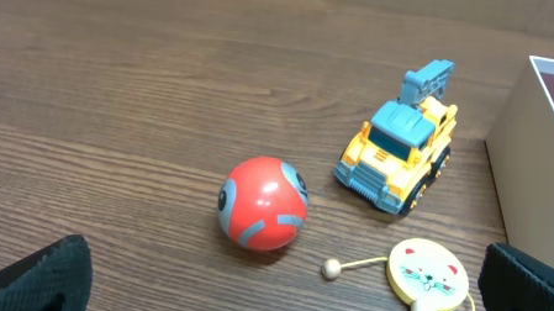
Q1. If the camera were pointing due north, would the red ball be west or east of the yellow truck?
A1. west

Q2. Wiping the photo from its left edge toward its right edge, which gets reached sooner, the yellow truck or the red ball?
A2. the red ball

